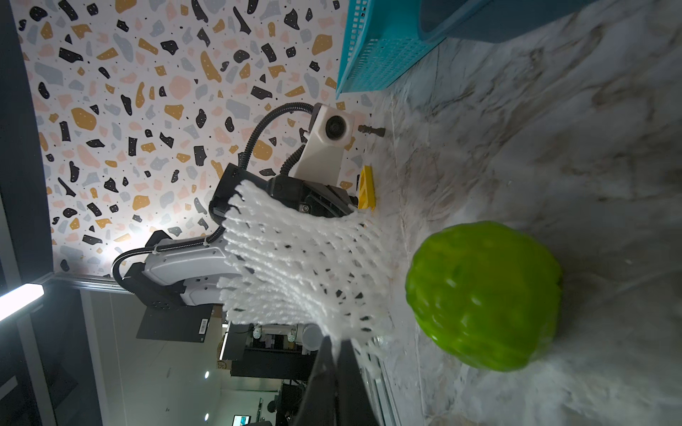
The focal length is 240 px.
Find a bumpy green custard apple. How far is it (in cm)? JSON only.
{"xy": [484, 277], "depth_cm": 11.0}
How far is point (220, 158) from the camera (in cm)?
72.7
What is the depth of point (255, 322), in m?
0.115
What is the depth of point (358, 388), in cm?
6.7
